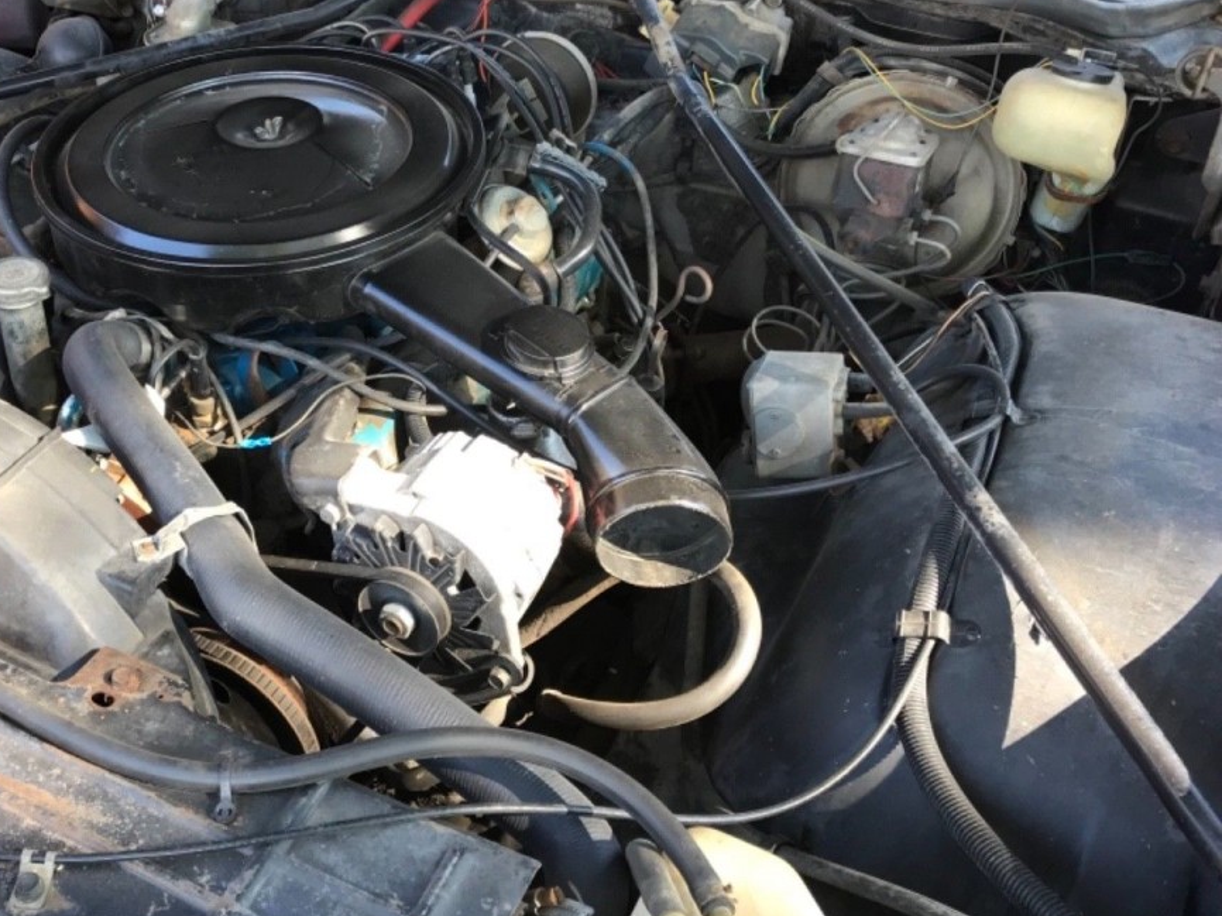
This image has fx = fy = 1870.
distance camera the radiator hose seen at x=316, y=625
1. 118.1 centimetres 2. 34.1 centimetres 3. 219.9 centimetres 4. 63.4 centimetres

1

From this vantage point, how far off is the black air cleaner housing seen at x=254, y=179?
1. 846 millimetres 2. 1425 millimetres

2

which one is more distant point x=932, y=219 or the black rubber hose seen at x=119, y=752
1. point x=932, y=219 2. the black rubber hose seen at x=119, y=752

1

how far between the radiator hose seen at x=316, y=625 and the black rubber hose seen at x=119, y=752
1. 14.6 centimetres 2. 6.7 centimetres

1

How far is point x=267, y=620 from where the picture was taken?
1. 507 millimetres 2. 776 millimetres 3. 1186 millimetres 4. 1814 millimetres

3

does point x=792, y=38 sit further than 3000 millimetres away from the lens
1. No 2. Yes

1

